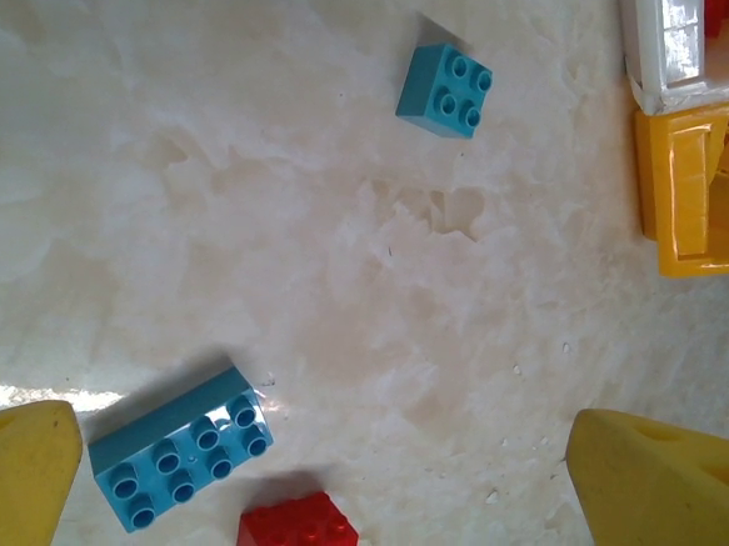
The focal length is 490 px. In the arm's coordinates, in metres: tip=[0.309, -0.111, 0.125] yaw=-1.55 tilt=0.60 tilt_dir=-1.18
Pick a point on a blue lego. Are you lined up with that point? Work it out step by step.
Blue lego: pixel (188, 442)
Spot straight below the gripper: (163, 277)
Offset right in the picture ≈ 0.000 m
Offset up in the picture ≈ -0.061 m
Picture right, in the arm's axes = (cos(yaw), sin(yaw)) = (cos(-1.55), sin(-1.55)) = (0.021, -1.000)
Picture up, in the arm's axes = (-sin(yaw), cos(yaw)) = (1.000, 0.021)
Move = offset right · picture right + offset up · picture up = 0.000 · (0.021, -1.000) + (-0.061) · (1.000, 0.021) = (-0.061, -0.001) m
New position = tip + move = (0.309, -0.111) + (-0.061, -0.001) = (0.248, -0.112) m
Length of the move = √((-0.061)² + (-0.001)²) = 0.061 m
Lined up (within 0.02 m)? 0.061 ≥ 0.02, so no
